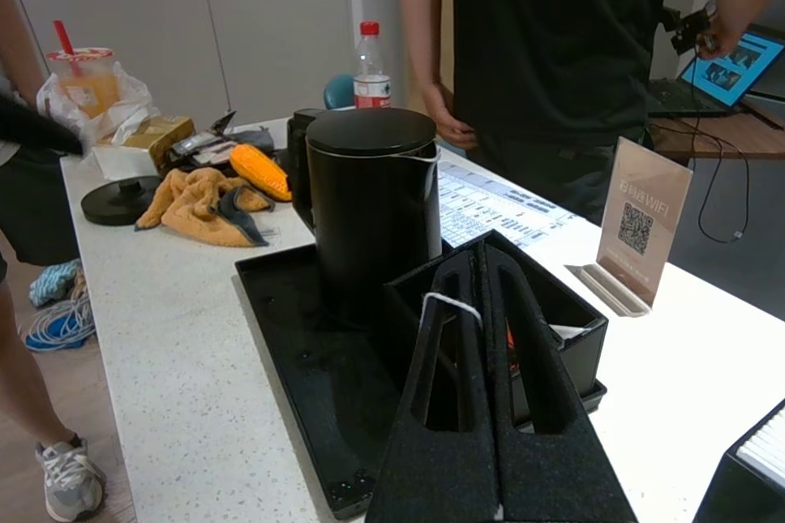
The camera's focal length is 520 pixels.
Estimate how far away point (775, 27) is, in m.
1.280
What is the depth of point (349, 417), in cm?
43.6
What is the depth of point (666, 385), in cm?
46.4
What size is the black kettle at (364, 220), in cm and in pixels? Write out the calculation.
True span ≈ 19.6 cm
Edge pixels: (361, 110), (368, 310)
Apparent span = √((368 - 361)² + (310 - 110)²) = 200 px
